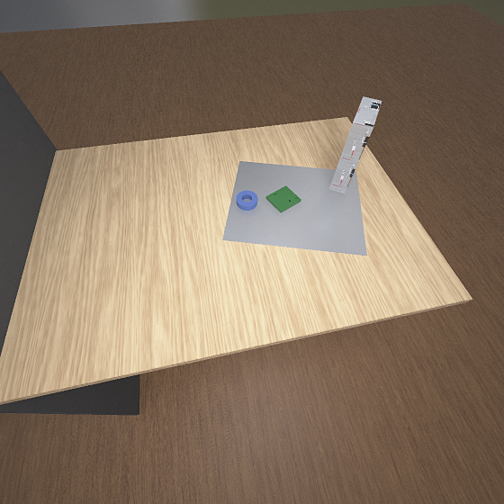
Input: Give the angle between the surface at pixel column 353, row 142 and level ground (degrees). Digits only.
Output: 90
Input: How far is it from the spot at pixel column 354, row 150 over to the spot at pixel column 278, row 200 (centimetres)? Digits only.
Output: 25.4
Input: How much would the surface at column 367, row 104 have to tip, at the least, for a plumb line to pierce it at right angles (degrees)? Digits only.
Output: 0
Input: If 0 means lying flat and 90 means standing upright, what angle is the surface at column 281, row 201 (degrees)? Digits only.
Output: 0
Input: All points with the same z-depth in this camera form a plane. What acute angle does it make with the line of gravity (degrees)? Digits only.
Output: 58
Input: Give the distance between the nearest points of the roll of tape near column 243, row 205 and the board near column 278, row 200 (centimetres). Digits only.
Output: 3.0
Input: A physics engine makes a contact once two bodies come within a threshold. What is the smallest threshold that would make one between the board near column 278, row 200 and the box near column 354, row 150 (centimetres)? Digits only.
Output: 11.4
